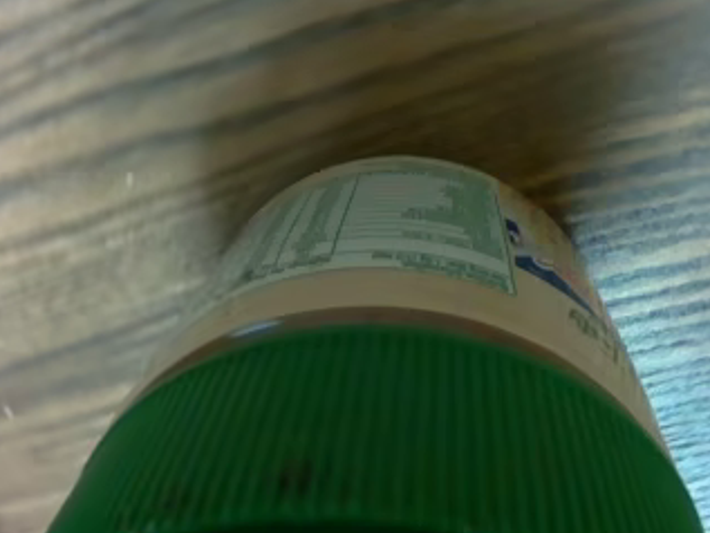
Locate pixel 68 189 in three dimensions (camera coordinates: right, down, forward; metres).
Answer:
(-0.051, -0.014, 0.133)

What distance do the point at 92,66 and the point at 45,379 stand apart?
0.216ft

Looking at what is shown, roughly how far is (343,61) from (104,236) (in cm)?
5.5

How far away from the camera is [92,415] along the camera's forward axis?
152 millimetres

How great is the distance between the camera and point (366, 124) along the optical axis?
0.121m

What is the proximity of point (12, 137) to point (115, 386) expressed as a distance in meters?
0.052

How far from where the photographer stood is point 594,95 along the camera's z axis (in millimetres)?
114

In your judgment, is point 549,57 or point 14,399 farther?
point 14,399

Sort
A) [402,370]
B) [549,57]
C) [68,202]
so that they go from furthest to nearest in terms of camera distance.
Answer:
[68,202], [549,57], [402,370]

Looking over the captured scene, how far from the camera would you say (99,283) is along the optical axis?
140 millimetres

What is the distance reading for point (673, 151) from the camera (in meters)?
0.116

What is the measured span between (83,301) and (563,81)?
0.096m

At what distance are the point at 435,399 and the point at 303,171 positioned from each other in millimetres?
73

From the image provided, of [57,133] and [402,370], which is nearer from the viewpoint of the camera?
[402,370]

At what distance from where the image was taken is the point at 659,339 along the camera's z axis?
0.423ft

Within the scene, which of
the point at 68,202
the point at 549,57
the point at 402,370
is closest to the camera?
the point at 402,370

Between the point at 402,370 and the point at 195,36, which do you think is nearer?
the point at 402,370

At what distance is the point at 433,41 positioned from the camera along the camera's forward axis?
115 mm

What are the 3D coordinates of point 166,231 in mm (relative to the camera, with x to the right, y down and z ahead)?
(-34, -6, 134)

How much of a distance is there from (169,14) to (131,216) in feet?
0.119

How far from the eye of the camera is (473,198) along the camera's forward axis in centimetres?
10.7

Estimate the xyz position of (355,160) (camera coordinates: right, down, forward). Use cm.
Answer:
(0.0, -1.8, 12.4)

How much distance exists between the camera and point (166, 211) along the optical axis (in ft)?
0.434
